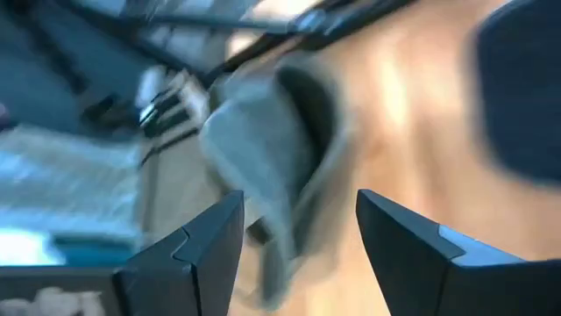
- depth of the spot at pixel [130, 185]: 78.1 inches.
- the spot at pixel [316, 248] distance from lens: 13.9 inches.
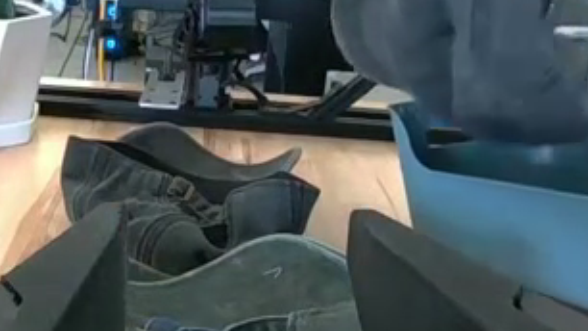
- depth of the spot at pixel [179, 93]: 36.6 inches.
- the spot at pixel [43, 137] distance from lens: 30.3 inches.
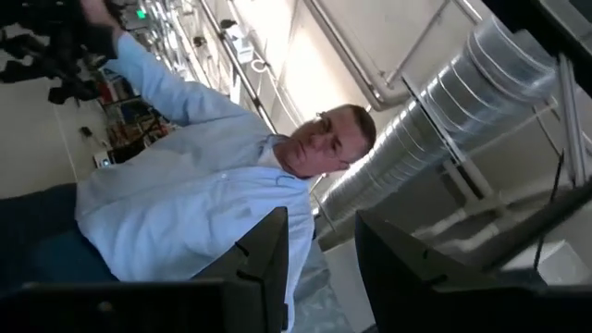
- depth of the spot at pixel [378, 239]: 3.3 inches.
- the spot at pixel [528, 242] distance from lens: 15.0 inches.
